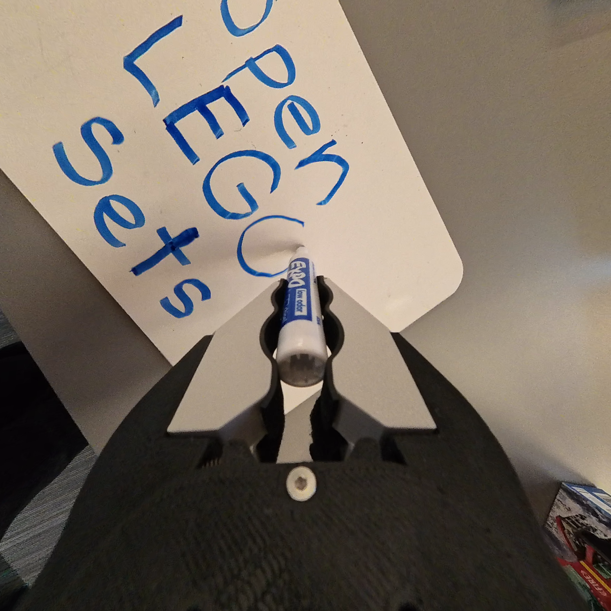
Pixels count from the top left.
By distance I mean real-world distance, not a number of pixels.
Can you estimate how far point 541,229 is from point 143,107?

31.7 centimeters.

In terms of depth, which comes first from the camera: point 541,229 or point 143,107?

Point 143,107.

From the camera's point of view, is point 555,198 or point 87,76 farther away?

Point 555,198.

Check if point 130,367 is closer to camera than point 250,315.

No.

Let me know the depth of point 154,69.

15.5 centimeters.

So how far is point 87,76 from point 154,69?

3.8 centimeters.

